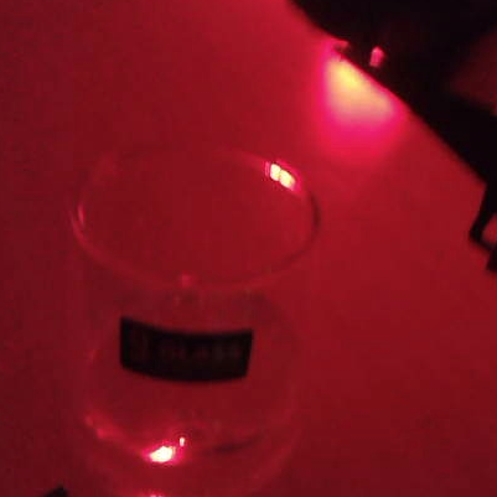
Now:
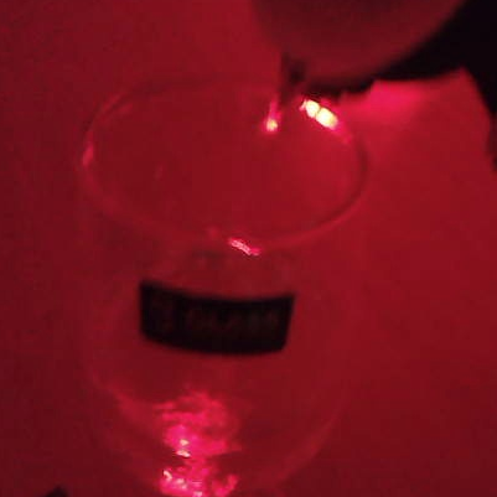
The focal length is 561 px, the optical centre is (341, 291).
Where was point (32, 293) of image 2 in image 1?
[14, 325]
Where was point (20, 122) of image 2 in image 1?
[6, 160]
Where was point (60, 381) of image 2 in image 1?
[38, 410]
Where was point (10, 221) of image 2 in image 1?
out of view
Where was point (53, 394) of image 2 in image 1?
[32, 424]
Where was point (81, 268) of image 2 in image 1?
[62, 301]
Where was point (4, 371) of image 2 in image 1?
out of view
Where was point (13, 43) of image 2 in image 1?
[1, 84]
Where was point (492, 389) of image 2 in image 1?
[455, 418]
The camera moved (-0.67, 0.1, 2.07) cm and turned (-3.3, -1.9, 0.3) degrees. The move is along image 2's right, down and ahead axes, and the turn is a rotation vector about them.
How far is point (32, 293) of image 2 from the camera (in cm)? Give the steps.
In image 1: (14, 325)
Lens distortion: small
Corrected for the turn = (14, 325) rotated by (3.3, 1.9, -0.3) degrees = (39, 294)
Parallax in x = 39 - 32 = 7 px, too small to triangulate
Depth: about 35.7 cm
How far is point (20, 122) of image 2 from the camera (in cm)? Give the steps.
In image 1: (6, 160)
Lens distortion: small
Corrected for the turn = (6, 160) rotated by (3.3, 1.9, -0.3) degrees = (25, 130)
Parallax in y = 130 - 122 = 8 px, too small to triangulate
Depth: about 47.0 cm
